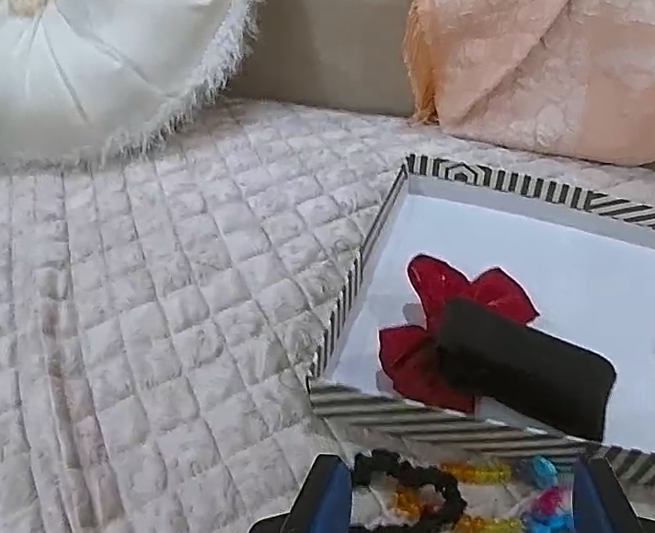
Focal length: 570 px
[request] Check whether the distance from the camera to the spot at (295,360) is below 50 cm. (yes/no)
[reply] Yes
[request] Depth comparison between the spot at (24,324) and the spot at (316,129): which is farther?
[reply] The spot at (316,129)
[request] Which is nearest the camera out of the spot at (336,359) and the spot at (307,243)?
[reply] The spot at (336,359)
